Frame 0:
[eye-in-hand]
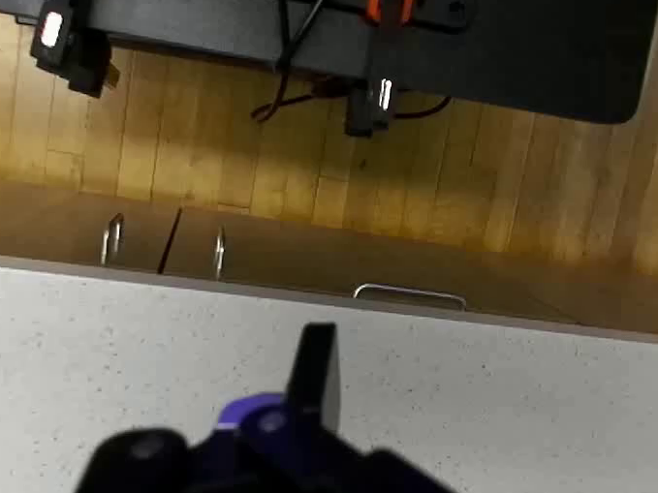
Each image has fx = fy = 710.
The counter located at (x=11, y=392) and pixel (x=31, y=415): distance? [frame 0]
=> The estimated distance from pixel (x=31, y=415) to the counter located at (x=11, y=392) is 1.9 centimetres.
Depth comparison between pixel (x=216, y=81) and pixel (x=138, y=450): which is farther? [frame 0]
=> Of the pair pixel (x=216, y=81) and pixel (x=138, y=450), the one farther out is pixel (x=216, y=81).
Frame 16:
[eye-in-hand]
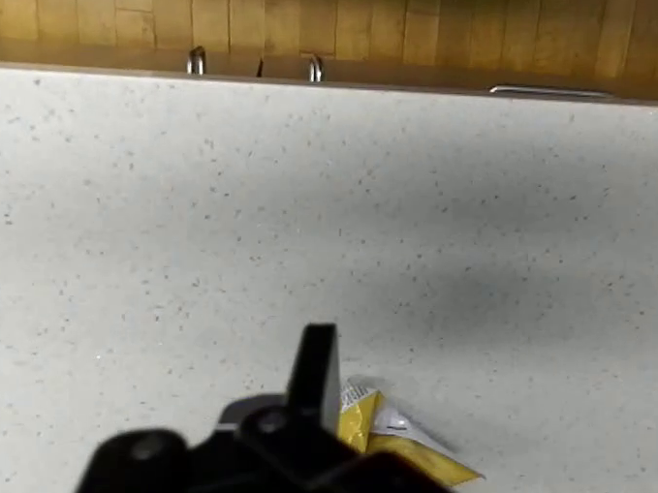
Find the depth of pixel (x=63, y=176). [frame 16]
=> The distance between the lens and pixel (x=63, y=176) is 38.3 centimetres.
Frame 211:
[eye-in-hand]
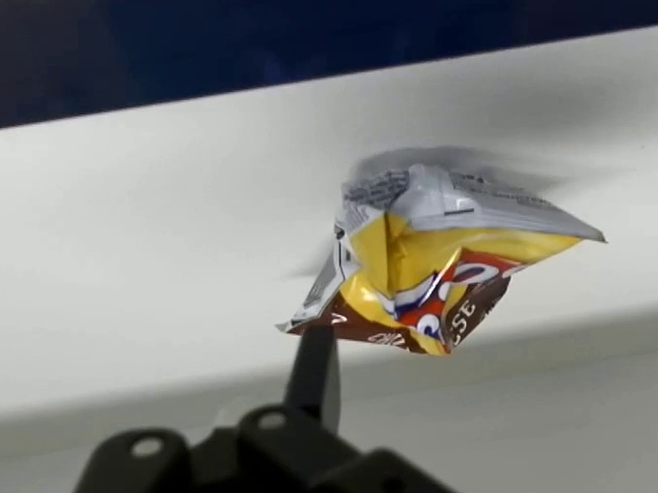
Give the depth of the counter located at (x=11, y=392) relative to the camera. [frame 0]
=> The distance from the camera to the counter located at (x=11, y=392) comes out to 46.3 centimetres.
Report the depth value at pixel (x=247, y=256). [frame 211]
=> The picture puts pixel (x=247, y=256) at a depth of 34.2 centimetres.
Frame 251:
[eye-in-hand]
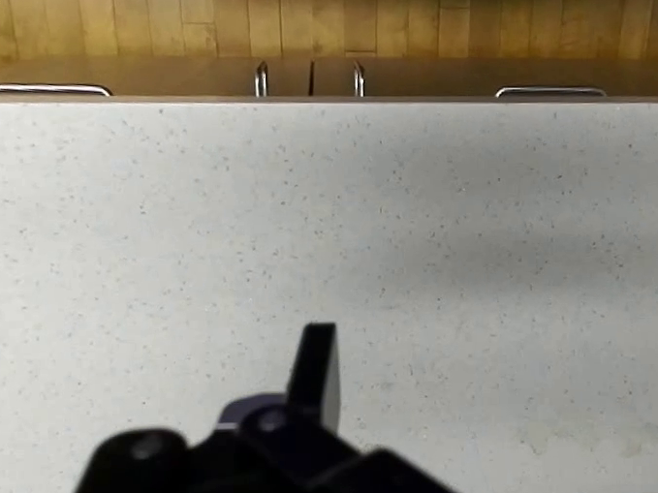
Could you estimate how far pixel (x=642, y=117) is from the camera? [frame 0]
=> From the lens, pixel (x=642, y=117) is about 142.6 centimetres away.
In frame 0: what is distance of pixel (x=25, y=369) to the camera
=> From where the picture was taken, pixel (x=25, y=369) is about 46.2 centimetres away.
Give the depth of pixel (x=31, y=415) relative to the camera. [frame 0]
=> The estimated depth of pixel (x=31, y=415) from the camera is 46.7 centimetres.
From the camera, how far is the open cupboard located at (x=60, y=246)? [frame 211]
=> Measured from the camera, the open cupboard located at (x=60, y=246) is 32.1 centimetres away.
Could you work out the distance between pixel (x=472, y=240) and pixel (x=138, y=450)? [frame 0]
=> Pixel (x=472, y=240) and pixel (x=138, y=450) sit about 133.2 centimetres from each other.
